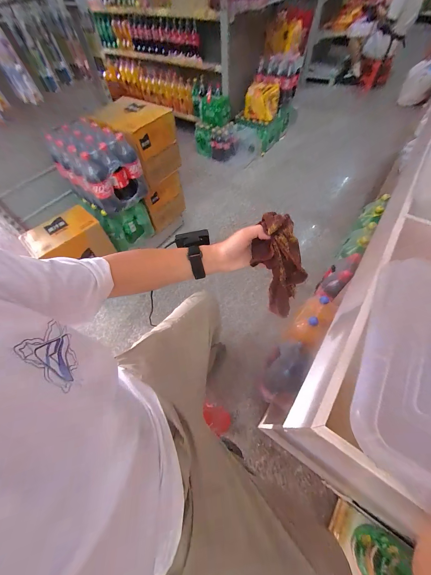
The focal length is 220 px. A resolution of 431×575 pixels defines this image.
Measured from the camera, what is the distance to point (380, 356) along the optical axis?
1.058ft

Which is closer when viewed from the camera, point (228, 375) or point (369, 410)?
point (369, 410)

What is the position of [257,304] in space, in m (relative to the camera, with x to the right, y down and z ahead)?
(0.238, 0.098, 1.249)

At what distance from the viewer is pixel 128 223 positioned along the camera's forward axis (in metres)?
1.161

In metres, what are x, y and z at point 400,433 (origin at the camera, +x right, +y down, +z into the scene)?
(0.234, 0.185, 0.279)

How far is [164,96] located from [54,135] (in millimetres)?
1630

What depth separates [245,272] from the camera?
132.2 cm

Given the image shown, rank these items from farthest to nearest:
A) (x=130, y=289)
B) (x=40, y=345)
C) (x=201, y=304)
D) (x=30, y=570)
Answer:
(x=201, y=304) → (x=130, y=289) → (x=40, y=345) → (x=30, y=570)

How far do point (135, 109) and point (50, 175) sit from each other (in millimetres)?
494

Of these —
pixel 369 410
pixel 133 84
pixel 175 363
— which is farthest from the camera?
pixel 133 84

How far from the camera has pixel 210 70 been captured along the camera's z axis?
171.0cm

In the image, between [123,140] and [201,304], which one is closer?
[201,304]

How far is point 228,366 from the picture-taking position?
1.141 m

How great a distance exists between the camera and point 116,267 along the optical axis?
0.392 metres

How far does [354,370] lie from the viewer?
0.332 meters

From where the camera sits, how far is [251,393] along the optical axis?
1.041 m

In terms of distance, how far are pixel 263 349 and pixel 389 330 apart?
82.4cm

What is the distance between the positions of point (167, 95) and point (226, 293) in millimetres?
1964

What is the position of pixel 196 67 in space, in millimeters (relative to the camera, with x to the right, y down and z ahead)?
(-154, -1781, 1778)

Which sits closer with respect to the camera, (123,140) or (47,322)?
(47,322)

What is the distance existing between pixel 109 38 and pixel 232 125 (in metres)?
1.089

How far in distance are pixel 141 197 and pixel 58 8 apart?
1.950ft

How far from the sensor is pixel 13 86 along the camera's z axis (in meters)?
0.762
